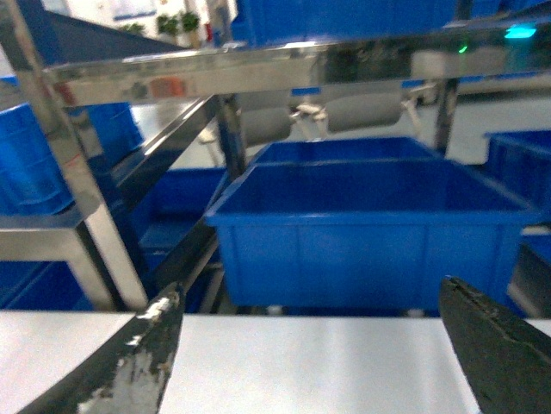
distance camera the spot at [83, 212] Roughly 45.5 centimetres
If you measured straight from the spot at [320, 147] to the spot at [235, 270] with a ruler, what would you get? Roughly 62.7 centimetres
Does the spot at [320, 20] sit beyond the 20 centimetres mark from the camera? Yes
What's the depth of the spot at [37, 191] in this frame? Roughly 51.2 centimetres
